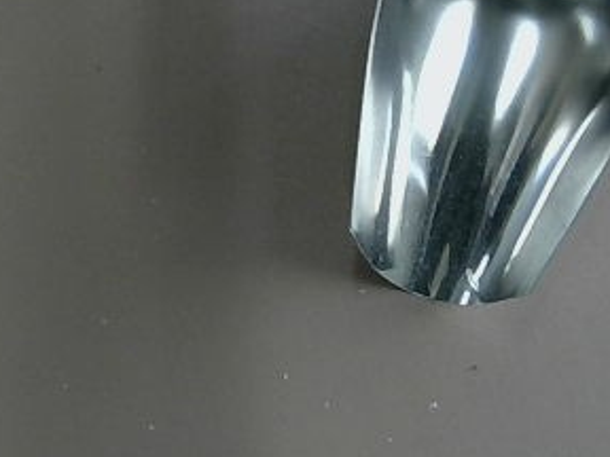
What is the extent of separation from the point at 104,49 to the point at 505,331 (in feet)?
0.61

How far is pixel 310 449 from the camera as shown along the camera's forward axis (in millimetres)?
363

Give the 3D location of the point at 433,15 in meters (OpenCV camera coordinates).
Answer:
(0.045, -0.075, 0.349)

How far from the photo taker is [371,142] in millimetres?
346

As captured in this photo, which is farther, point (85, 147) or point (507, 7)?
point (85, 147)

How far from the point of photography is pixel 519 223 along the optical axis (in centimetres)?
34.6

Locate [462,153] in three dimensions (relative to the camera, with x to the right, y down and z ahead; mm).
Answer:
(56, -27, 351)

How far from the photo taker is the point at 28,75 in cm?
38.2

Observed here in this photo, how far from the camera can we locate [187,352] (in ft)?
1.21

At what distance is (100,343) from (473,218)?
0.482ft

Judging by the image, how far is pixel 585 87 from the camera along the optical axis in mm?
346

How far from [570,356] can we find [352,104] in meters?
0.12

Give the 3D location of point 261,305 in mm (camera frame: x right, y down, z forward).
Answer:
(-16, 29, 369)

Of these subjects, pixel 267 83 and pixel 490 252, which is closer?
pixel 490 252

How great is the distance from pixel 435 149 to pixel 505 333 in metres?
0.07

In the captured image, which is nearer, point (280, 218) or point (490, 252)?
point (490, 252)

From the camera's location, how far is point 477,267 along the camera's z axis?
34.9 cm

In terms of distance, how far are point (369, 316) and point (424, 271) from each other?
0.095 ft

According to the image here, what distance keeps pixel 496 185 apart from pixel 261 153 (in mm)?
90

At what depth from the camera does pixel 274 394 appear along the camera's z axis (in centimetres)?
36.6

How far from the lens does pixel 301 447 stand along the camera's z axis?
1.192 ft
